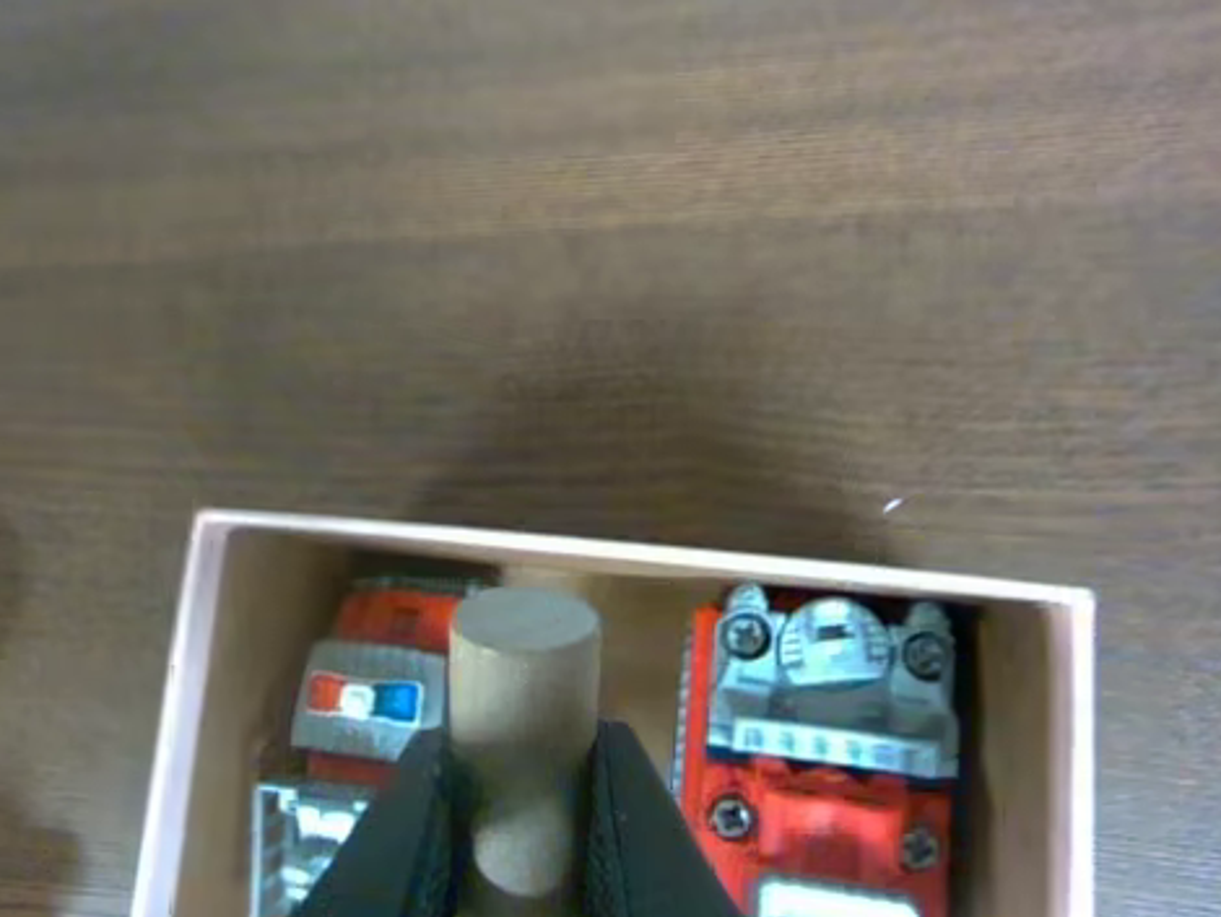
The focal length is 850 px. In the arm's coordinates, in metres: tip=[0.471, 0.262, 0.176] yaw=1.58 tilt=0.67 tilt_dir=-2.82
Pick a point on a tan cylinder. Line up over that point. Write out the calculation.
Tan cylinder: pixel (526, 689)
Where the gripper would land: (494, 773)
Error right in the image ≈ 0.007 m
Error up in the image ≈ 0.011 m
Image right, in the arm's axes = (cos(yaw), sin(yaw)) = (cos(1.58), sin(1.58)) = (-0.009, 1.000)
Image up, in the arm's axes = (-sin(yaw), cos(yaw)) = (-1.000, -0.009)
Move = error right * image right + error up * image up = 0.007 * (-0.009, 1.000) + 0.011 * (-1.000, -0.009) = (-0.011, 0.007) m
Target = tip + move = (0.471, 0.262) + (-0.011, 0.007) = (0.460, 0.269) m
Distance to move = sqrt((-0.011)^2 + 0.007^2) = 0.013 m
Lined up before moving (within 0.02 m)? 0.013 < 0.02, so yes
